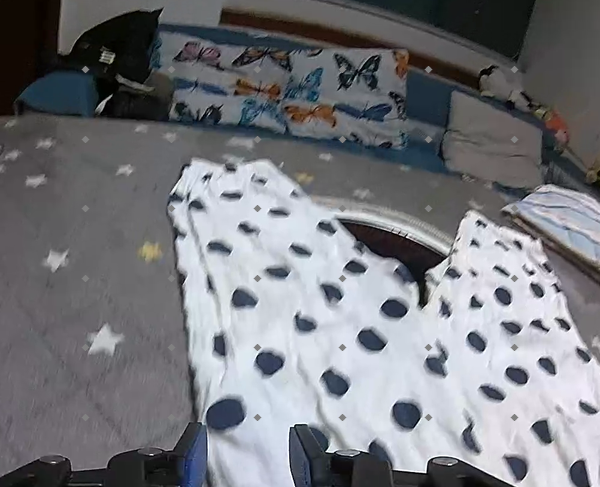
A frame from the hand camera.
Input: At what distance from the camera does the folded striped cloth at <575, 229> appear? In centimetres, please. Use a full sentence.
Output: The folded striped cloth at <575, 229> sits 59.0 cm from the camera.
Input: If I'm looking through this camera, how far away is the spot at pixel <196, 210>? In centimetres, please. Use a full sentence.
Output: As far as I can tell, the spot at pixel <196, 210> is 40.0 cm from the camera.
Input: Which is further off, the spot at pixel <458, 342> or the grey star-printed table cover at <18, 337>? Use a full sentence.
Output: Comparing the grey star-printed table cover at <18, 337> and the spot at pixel <458, 342>, the more distant object is the spot at pixel <458, 342>.
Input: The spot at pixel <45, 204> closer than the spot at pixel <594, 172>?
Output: yes
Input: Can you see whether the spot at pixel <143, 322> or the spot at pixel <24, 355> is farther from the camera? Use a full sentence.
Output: Between the spot at pixel <143, 322> and the spot at pixel <24, 355>, the object deeper in the scene is the spot at pixel <143, 322>.
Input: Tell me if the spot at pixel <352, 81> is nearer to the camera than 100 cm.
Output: no
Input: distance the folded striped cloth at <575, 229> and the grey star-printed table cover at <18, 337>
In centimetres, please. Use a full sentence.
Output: A string stretched from the folded striped cloth at <575, 229> to the grey star-printed table cover at <18, 337> would measure 70.3 cm.
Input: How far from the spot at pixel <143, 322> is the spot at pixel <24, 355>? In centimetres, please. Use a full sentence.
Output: The 3D distance between the spot at pixel <24, 355> and the spot at pixel <143, 322> comes to 8.4 cm.
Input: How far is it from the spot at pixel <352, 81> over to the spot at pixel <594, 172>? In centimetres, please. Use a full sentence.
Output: The spot at pixel <594, 172> lies at a distance from the spot at pixel <352, 81> of about 138.0 cm.
